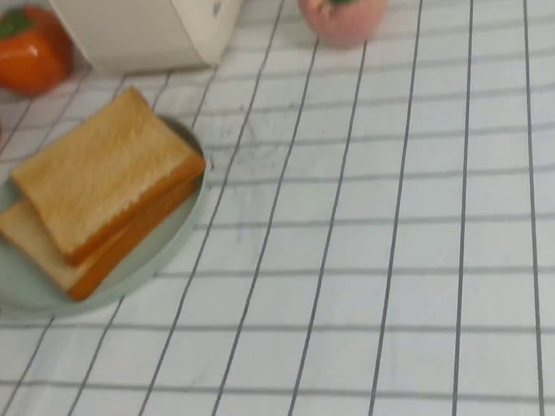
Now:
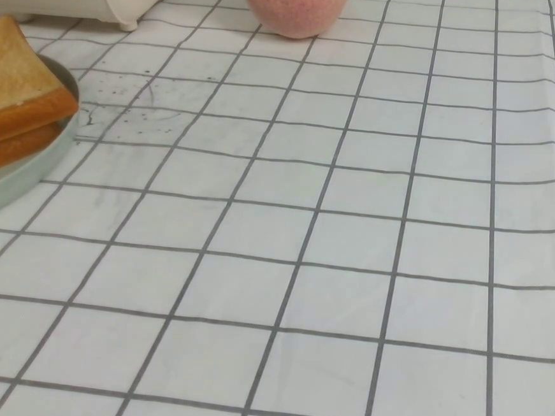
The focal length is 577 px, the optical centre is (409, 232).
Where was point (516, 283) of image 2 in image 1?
[554, 263]
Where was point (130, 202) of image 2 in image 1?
[262, 236]
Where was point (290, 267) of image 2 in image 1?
[384, 276]
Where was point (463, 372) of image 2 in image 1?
[519, 348]
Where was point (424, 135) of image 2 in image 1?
[470, 130]
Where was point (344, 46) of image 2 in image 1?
[392, 45]
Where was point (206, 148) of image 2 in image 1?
[302, 177]
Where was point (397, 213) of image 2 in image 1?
[457, 213]
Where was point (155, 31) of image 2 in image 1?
[237, 62]
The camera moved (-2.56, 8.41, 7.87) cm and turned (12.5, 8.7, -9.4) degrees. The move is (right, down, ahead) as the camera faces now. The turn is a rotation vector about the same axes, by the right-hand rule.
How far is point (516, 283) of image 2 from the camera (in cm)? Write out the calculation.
Match in image 1: (554, 263)
Lens distortion: small
With the camera's turn undone = (554, 263) rotated by (-12.5, -8.7, 9.4) degrees = (450, 407)
Shift in y = 407 − 283 = 124 px
Pixels from centre = 407 − 232 = 175 px
Depth = (focal length × move down − pixels from centre × move ahead) ÷ shift = (577 × 8.41 − 175 × 7.87) ÷ 124 = (4852.57 − 1377.25) ÷ 124 = 3475.32 ÷ 124 = 28.0 cm
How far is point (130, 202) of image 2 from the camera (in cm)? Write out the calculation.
Match in image 1: (262, 236)
Lens distortion: small
With the camera's turn undone = (262, 236) rotated by (-12.5, -8.7, 9.4) degrees = (150, 334)
Shift in y = 334 − 202 = 132 px
Pixels from centre = 334 − 232 = 102 px
Depth = (focal length × move down − pixels from centre × move ahead) ÷ shift = (577 × 8.41 − 102 × 7.87) ÷ 132 = (4852.57 − 802.74) ÷ 132 = 4049.83 ÷ 132 = 30.7 cm
